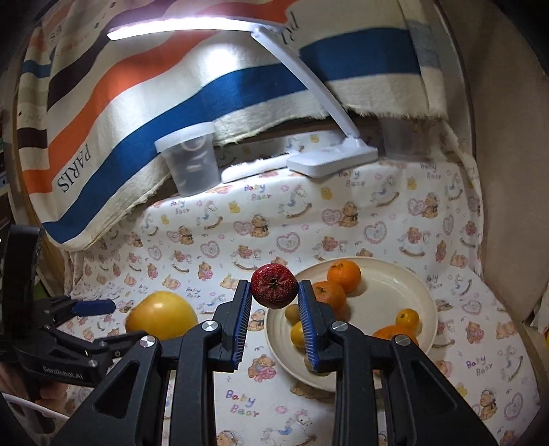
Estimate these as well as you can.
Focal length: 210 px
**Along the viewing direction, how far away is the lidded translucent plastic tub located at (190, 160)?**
0.294 meters.

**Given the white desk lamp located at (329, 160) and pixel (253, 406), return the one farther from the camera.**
The white desk lamp located at (329, 160).

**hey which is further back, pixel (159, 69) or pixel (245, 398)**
Pixel (159, 69).

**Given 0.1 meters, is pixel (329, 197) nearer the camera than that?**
No.

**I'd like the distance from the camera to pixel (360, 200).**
0.275 meters.

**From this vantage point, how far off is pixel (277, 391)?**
0.161 meters.

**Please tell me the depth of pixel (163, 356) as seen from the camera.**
0.060 meters.

